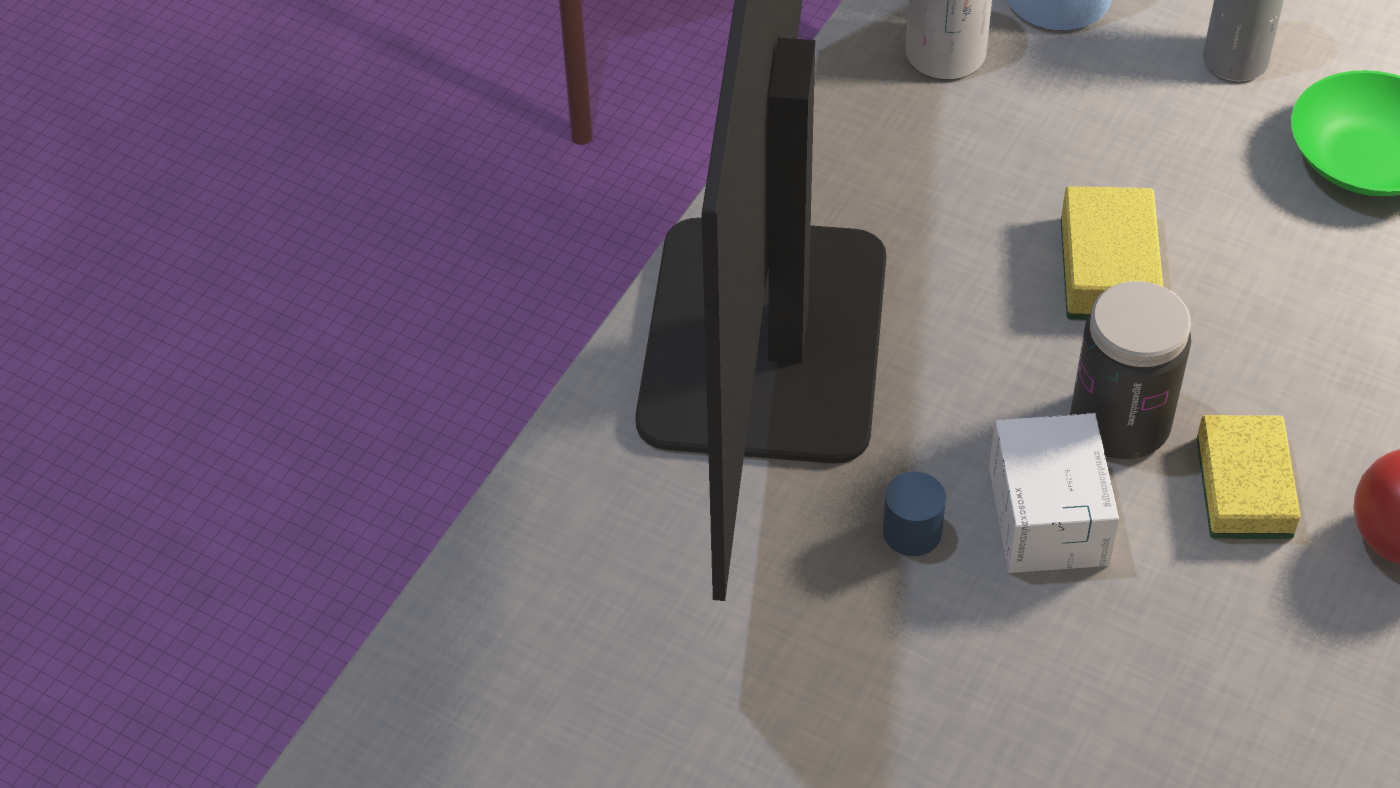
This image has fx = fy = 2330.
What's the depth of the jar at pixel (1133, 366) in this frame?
158 centimeters
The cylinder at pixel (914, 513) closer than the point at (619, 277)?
yes
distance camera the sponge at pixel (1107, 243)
174 centimeters
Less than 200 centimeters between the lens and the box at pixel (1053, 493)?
yes
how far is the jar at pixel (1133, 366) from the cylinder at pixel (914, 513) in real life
18 centimeters
